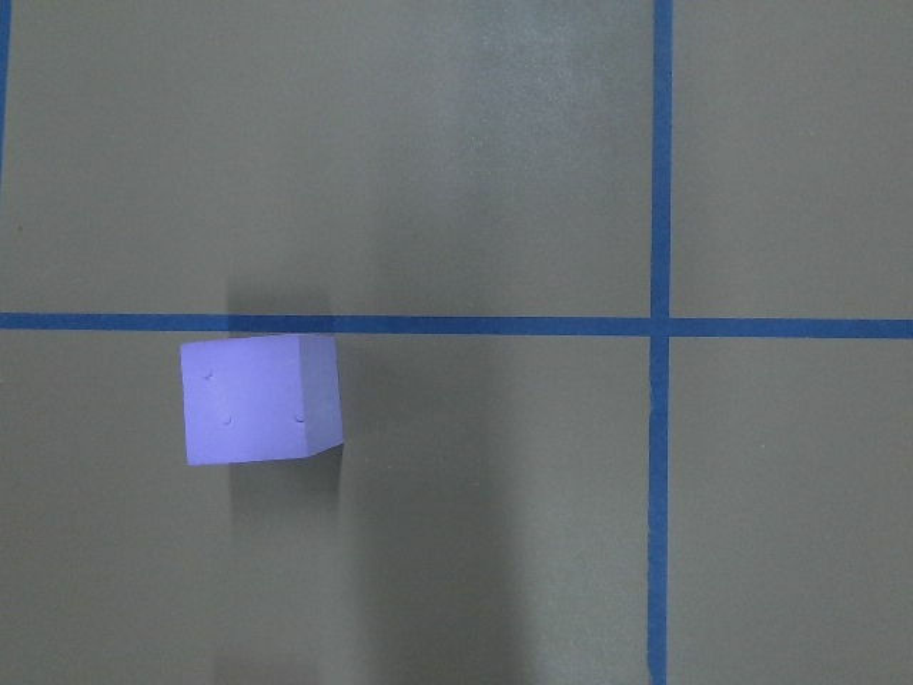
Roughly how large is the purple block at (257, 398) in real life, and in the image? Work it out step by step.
Physical size ~ 8.0 cm
Edges: (185, 404), (338, 393)
Size in the image = sqrt((338 - 185)**2 + (404 - 393)**2) = 153 px
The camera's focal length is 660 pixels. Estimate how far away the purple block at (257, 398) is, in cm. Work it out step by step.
Depth = focal length * physical size / size in the image = 660 * 8.0 / 153 = 34.5 cm
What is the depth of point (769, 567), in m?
0.35
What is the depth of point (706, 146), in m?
0.36
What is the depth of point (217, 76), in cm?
39.0
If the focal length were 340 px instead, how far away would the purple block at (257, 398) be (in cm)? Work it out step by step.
Depth = focal length * physical size / size in the image = 340 * 8.0 / 153 = 17.8 cm
